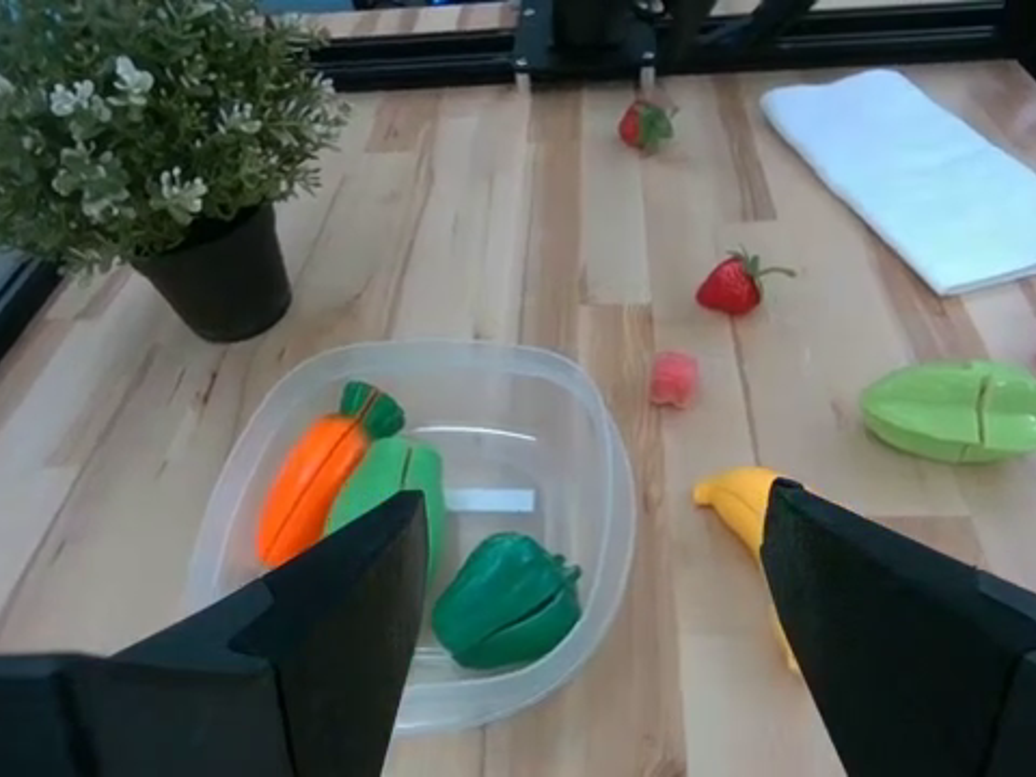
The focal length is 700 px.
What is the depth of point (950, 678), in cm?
6.5
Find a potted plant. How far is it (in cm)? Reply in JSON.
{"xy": [152, 119], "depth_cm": 30.4}
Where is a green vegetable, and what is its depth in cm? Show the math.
Pixel: (957, 411)
Edges: (958, 363), (958, 462)
Size in pixels = 462 - 363 = 99 px
Actual size: about 4.5 cm
Depth = focal length * actual size / size in pixels = 700 * 4.5 / 99 = 31.8 cm
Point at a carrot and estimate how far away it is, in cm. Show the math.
Pixel: (329, 452)
Edges: (259, 556), (381, 391)
Size in pixels = sqrt((381 - 259)^2 + (556 - 391)^2) = 205 px
Actual size: about 9.0 cm
Depth = focal length * actual size / size in pixels = 700 * 9.0 / 205 = 30.7 cm
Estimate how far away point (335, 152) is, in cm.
56.9
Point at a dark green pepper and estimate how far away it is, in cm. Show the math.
Pixel: (506, 614)
Edges: (468, 665), (548, 552)
Size in pixels = sqrt((548 - 468)^2 + (665 - 552)^2) = 138 px
Actual size: about 5.0 cm
Depth = focal length * actual size / size in pixels = 700 * 5.0 / 138 = 25.4 cm
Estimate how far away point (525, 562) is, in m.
0.261
